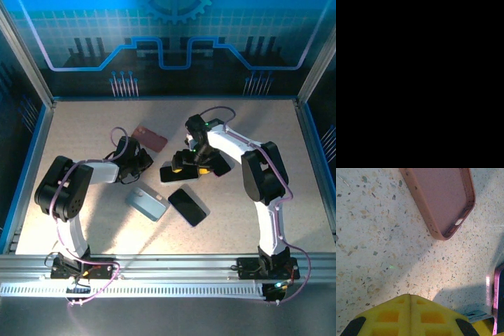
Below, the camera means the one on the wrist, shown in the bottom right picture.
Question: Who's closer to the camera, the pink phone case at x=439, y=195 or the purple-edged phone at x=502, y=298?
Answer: the pink phone case

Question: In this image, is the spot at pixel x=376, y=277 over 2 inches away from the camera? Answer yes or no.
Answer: Yes

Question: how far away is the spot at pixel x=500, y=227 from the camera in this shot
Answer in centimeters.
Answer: I'd estimate 25 centimeters.

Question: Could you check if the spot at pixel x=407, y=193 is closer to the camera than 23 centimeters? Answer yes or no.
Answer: Yes

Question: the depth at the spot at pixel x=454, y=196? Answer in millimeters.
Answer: Maybe 144 millimeters.

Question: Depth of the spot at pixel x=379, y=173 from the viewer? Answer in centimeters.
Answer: Depth: 9 centimeters.

